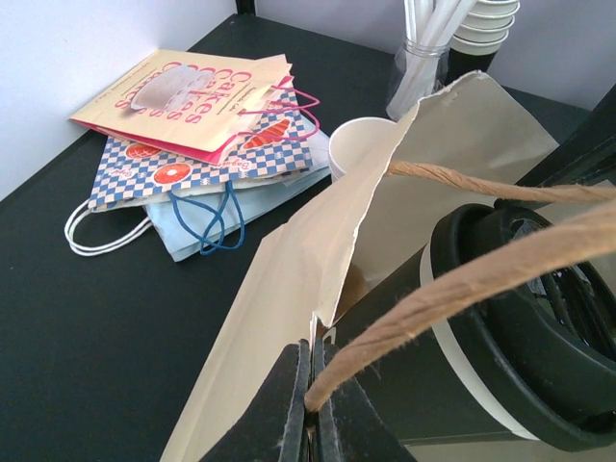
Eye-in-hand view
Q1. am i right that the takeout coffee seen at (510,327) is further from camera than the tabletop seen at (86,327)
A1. No

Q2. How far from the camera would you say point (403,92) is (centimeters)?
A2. Point (403,92) sits about 53.2 centimeters away.

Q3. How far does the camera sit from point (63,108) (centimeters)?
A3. About 54.7 centimeters from the camera.

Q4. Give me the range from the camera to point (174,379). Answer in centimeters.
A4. I'd say 37.3 centimeters.

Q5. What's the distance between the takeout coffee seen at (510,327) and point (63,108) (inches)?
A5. Straight line: 25.3 inches.

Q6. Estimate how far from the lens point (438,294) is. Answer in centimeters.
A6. That's 6.1 centimeters.

